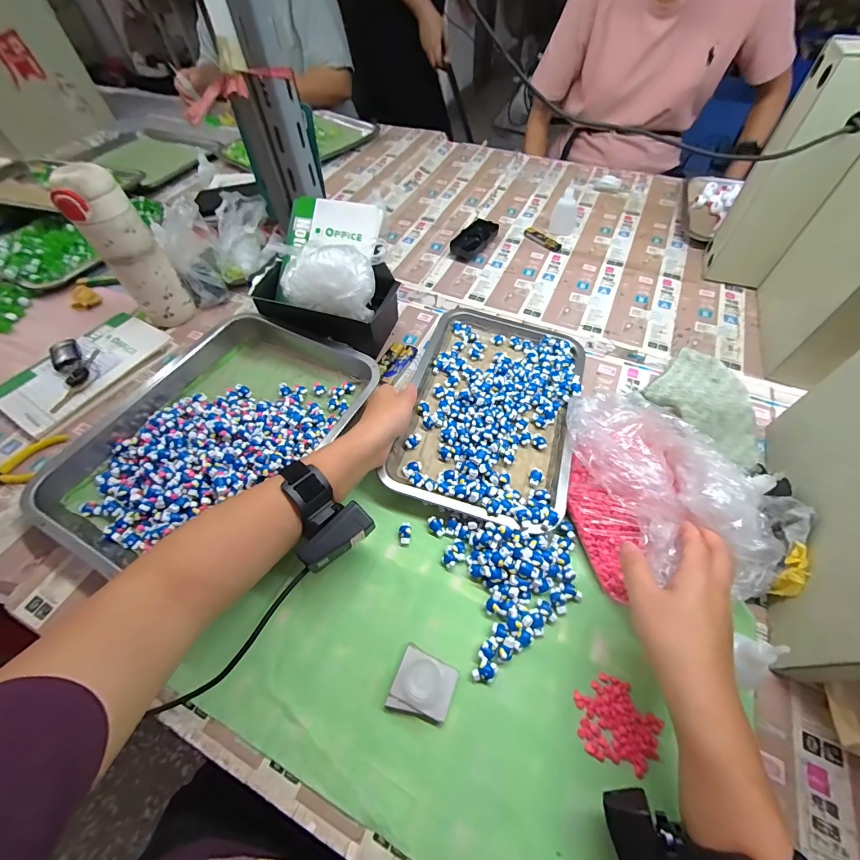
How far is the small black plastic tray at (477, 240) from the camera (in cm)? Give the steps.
Edge pixels: (492, 221), (455, 259)
Physical size: about 9.9 cm
Apparent size = sqrt((492 - 455)^2 + (259 - 221)^2) = 53 px
Focal length: about 380 px
Distance from the camera = focal length * physical size / apparent size = 380 * 9.9 / 53 = 71.0 cm
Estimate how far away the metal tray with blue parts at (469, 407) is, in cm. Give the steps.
Edge pixels: (521, 323), (470, 517)
Physical size: about 25.8 cm
Apparent size = sqrt((521 - 470)^2 + (517 - 323)^2) = 201 px
Distance from the camera = focal length * physical size / apparent size = 380 * 25.8 / 201 = 48.8 cm
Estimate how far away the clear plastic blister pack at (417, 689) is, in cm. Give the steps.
Edge pixels: (412, 644), (389, 709)
Physical size: about 5.9 cm
Apparent size = sqrt((412 - 389)^2 + (709 - 644)^2) = 69 px
Distance from the camera = focal length * physical size / apparent size = 380 * 5.9 / 69 = 32.5 cm
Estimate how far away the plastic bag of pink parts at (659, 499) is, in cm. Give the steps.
Edge pixels: (615, 393), (751, 598)
Physical size: about 25.0 cm
Apparent size = sqrt((751 - 615)^2 + (598 - 393)^2) = 246 px
Distance from the camera = focal length * physical size / apparent size = 380 * 25.0 / 246 = 38.6 cm
